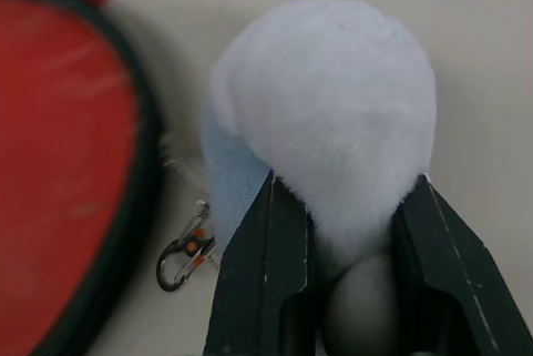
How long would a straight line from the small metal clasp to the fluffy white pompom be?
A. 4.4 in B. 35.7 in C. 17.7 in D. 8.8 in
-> A. 4.4 in
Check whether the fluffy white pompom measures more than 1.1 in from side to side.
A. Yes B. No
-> A. Yes
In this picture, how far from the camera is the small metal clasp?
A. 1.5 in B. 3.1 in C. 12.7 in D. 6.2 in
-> D. 6.2 in
